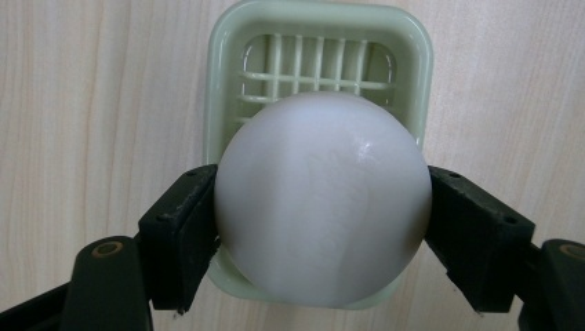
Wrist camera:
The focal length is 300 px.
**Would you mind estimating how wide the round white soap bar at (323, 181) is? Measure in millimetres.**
57 mm

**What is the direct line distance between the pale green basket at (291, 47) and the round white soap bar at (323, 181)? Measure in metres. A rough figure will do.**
0.08 m

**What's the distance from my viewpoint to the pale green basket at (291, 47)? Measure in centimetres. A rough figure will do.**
13 cm

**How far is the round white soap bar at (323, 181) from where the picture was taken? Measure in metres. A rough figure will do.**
0.07 m

